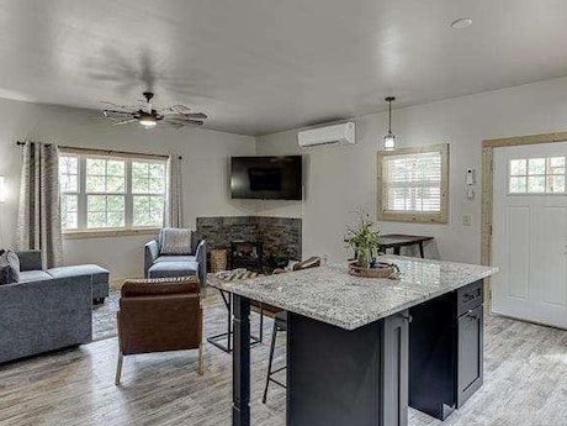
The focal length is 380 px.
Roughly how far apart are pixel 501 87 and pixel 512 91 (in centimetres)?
14

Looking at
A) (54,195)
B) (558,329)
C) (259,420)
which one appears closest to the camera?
(259,420)

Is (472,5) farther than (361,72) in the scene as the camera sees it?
No

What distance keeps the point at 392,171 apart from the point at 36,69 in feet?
15.1

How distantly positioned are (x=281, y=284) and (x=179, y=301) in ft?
3.47

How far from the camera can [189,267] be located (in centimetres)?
525

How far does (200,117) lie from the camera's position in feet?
14.4

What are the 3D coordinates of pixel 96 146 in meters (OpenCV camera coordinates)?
(-2.87, -1.03, 5.72)

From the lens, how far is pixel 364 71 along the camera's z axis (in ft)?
12.7

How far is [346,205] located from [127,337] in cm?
412

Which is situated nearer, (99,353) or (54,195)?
(99,353)

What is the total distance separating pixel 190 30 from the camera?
2.88 m

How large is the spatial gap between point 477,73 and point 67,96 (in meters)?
4.90

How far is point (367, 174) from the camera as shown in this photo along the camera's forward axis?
5881 mm

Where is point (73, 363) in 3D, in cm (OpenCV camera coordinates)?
(-178, 127, 322)

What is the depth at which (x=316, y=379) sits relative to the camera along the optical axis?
2.10m

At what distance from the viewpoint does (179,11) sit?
259cm

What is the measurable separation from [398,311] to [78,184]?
5391 millimetres

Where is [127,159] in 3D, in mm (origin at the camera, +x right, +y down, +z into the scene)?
(-2559, -876, 6134)

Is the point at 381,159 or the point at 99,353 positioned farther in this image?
the point at 381,159

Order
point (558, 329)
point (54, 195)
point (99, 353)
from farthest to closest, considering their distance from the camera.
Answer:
point (54, 195)
point (558, 329)
point (99, 353)

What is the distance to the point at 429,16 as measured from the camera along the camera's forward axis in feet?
8.81

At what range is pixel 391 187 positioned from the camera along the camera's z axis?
18.5 feet
